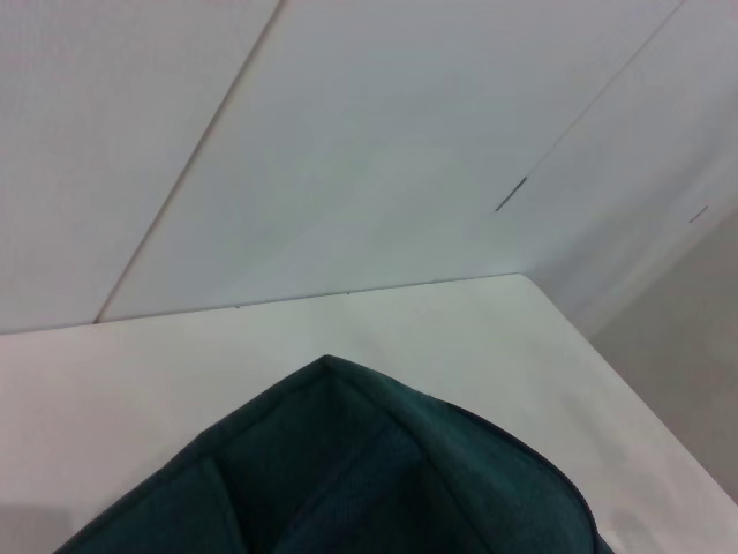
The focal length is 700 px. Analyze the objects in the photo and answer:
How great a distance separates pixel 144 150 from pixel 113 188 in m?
0.026

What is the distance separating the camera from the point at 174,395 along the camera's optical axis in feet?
1.380

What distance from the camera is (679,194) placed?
103.8 cm

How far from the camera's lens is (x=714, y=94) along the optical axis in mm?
760

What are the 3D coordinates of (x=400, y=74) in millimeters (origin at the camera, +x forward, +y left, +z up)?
(401, -22, 117)

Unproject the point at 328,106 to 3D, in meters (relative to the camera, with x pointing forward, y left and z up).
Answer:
(0.385, 0.018, 0.095)

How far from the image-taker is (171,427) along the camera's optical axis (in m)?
0.403

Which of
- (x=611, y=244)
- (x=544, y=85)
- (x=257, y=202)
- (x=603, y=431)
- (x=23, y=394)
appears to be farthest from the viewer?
(x=611, y=244)

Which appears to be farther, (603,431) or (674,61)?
(603,431)

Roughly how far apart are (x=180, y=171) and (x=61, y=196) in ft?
0.193

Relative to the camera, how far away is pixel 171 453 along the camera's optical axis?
391 millimetres

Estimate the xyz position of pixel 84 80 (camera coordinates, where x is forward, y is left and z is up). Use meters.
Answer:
(0.282, 0.110, 0.080)

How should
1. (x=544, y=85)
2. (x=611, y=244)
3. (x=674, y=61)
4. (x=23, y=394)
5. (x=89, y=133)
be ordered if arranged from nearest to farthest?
(x=89, y=133) < (x=23, y=394) < (x=544, y=85) < (x=674, y=61) < (x=611, y=244)

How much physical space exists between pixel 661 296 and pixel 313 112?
1.381 meters

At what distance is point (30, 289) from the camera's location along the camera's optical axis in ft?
1.193

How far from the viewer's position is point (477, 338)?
697 millimetres

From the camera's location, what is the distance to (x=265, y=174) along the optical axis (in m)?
0.402

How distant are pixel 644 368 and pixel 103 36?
155.8cm

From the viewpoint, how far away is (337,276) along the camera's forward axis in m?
0.570

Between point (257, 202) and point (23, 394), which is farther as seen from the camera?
point (257, 202)

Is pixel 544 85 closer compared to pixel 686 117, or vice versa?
pixel 544 85

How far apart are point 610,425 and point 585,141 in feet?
0.975

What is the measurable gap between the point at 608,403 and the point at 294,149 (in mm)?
525
